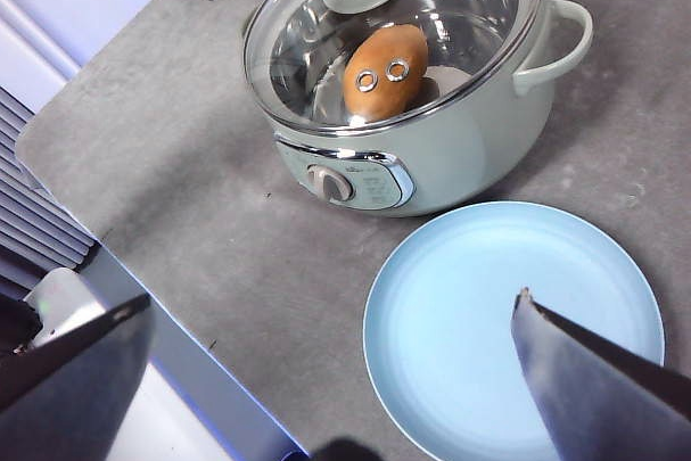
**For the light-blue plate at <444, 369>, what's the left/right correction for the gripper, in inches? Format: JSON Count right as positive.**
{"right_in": 3.2}

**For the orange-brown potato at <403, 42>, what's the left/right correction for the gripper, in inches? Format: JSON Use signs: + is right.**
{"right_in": 2.2}

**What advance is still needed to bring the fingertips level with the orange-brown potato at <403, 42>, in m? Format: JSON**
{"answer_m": 0.333}

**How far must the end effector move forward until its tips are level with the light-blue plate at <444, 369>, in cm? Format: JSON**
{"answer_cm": 19.7}

